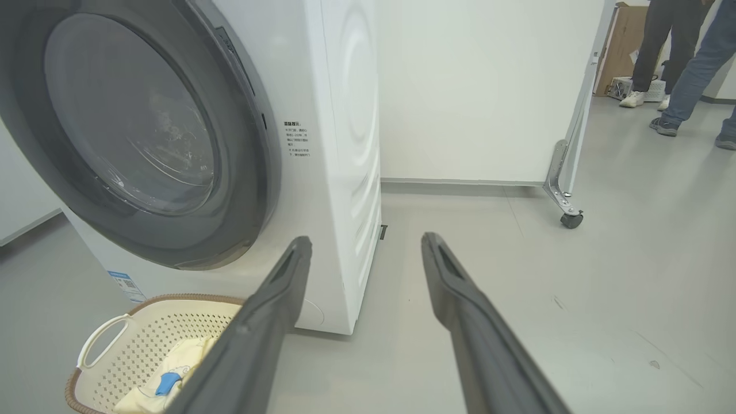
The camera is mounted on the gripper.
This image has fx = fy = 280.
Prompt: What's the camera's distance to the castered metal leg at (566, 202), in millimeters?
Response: 899 mm

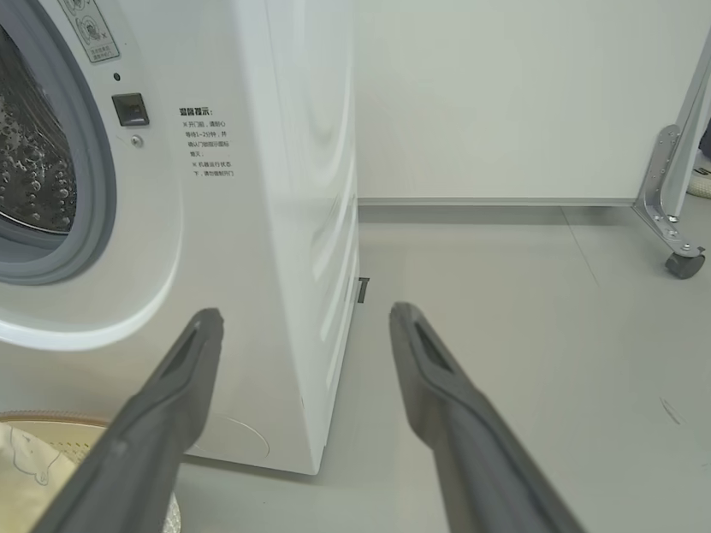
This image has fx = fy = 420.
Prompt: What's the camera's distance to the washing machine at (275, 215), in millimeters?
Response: 299 mm

